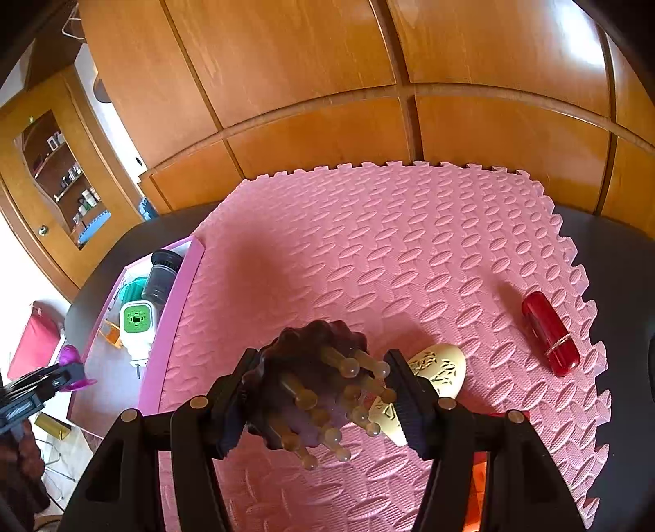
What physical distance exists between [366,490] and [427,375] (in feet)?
0.28

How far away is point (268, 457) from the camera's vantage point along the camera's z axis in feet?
0.48

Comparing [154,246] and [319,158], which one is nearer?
[319,158]

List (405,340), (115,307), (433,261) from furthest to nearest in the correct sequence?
1. (115,307)
2. (433,261)
3. (405,340)

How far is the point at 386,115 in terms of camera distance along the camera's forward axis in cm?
32.2

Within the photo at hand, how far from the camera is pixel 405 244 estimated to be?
0.813 ft

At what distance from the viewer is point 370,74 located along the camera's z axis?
272mm

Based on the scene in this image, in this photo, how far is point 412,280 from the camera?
0.22m

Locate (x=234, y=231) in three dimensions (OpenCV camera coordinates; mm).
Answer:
(-134, -83, 362)

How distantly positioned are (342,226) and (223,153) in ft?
1.27

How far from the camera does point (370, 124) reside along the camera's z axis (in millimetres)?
344

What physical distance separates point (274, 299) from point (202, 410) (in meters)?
0.18

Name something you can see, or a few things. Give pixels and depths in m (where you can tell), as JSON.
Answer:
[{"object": "wooden panelled wall", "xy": [327, 82], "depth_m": 0.304}, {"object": "dark brown massage brush", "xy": [310, 393], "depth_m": 0.084}, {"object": "red lipstick-like tube", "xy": [550, 334]}, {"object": "box", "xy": [172, 319], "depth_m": 0.248}, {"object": "pink foam mat", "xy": [389, 254], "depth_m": 0.245}, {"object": "dark table", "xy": [614, 262]}]

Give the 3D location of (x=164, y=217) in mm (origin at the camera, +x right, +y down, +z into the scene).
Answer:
(-528, -228, 703)

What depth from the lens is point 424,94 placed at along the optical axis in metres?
0.27

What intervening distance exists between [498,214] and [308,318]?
249 millimetres

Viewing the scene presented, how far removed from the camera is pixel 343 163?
1.378 ft

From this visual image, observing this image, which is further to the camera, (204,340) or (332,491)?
(204,340)
